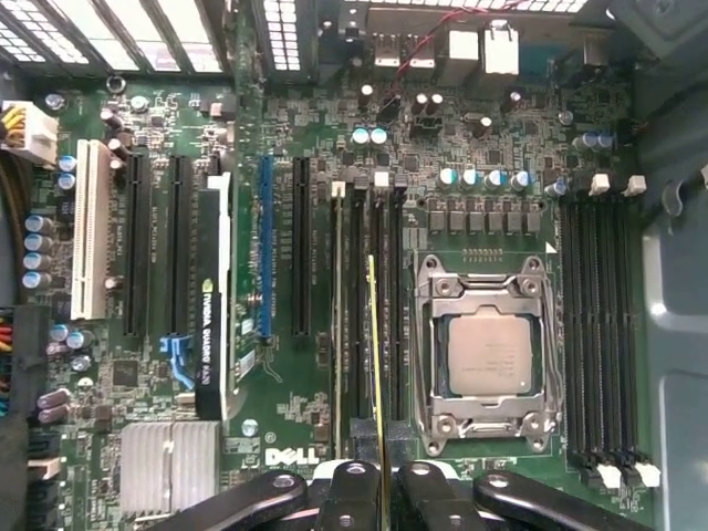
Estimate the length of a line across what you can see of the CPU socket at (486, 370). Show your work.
True size ≈ 8.3 cm
Edges: (483, 274), (489, 437)
Size in the image = √((489 − 483)² + (437 − 274)²) = 163 px
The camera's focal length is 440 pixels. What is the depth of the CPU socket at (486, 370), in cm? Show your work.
Distance = focal length × true size / size in the image = 440 × 8.3 / 163 = 22.4 cm
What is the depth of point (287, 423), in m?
0.221
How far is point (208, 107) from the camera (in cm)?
22.7
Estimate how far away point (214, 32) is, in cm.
18.6
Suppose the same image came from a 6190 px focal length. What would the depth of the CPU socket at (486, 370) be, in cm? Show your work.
Distance = focal length × true size / size in the image = 6190 × 8.3 / 163 = 315.2 cm
